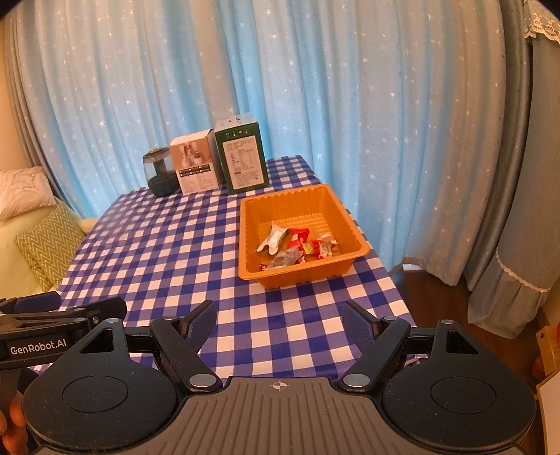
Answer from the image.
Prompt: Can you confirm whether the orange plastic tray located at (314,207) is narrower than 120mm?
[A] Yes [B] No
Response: B

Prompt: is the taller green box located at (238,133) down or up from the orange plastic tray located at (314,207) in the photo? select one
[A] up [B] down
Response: A

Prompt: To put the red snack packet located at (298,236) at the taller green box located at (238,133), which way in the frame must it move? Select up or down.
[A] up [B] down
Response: A

